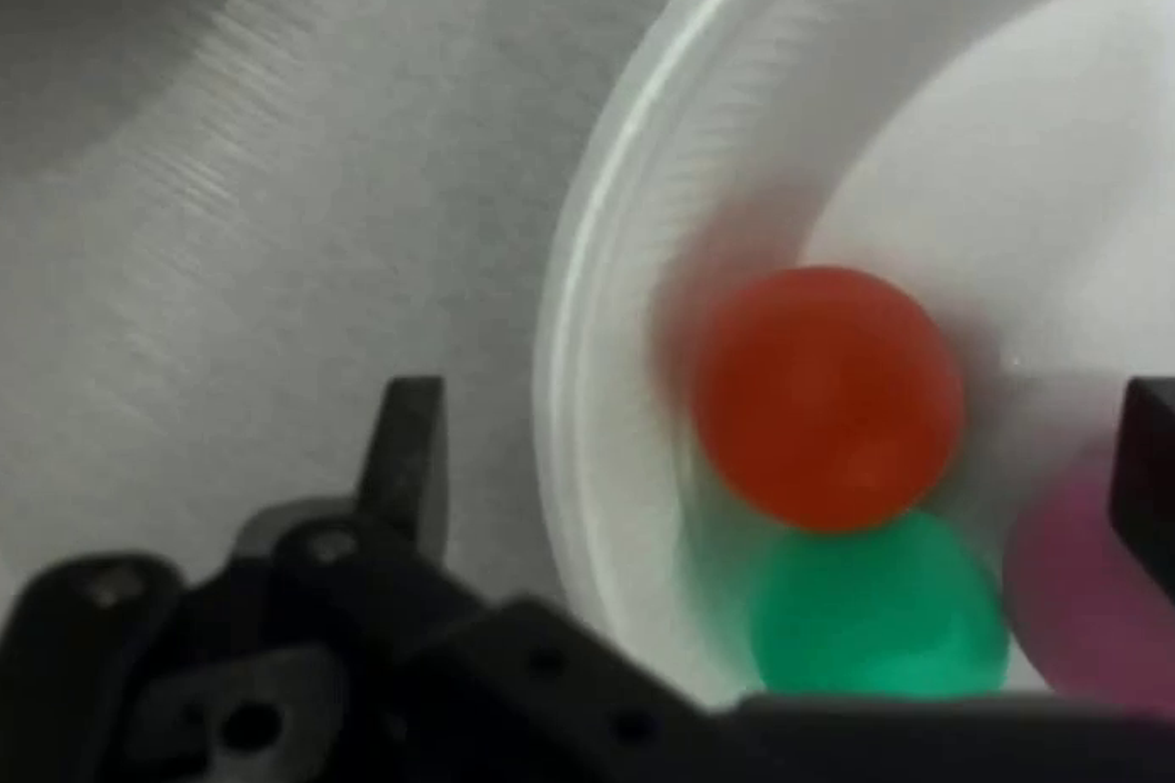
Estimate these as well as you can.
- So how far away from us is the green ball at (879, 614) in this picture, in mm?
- Somewhere near 179 mm.
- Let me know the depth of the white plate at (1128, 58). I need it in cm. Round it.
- Its depth is about 18 cm.
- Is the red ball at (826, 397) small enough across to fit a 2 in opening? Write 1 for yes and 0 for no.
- 1
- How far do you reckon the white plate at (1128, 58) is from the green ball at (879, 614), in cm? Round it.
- My estimate is 9 cm.
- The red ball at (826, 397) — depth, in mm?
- 175 mm or so.
